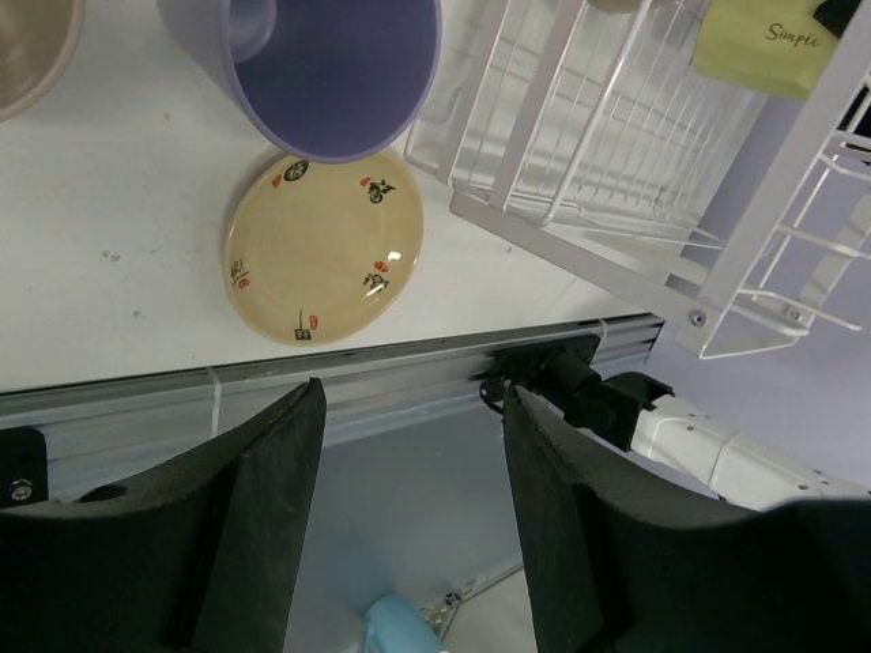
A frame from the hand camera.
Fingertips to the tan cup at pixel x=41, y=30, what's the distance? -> 143 millimetres
